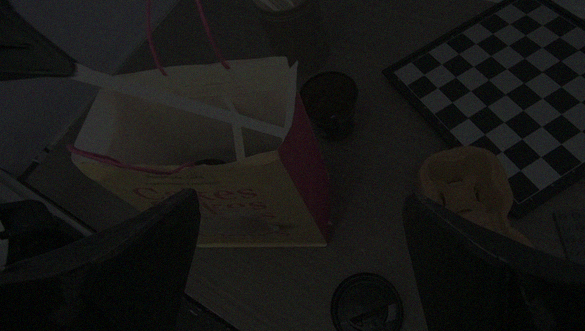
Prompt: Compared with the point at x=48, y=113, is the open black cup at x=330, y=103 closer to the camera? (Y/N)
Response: Y

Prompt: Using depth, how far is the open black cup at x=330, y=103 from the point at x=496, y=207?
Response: 29.1 cm

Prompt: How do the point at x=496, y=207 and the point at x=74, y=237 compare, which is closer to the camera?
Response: the point at x=496, y=207

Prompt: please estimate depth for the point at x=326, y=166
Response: 60.4 cm

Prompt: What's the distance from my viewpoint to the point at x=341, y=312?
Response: 49.3 cm

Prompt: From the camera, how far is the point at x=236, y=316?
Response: 53.8 cm

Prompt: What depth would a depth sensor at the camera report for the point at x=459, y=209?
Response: 48.9 cm

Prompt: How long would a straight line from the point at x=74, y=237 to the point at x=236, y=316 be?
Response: 28.6 cm

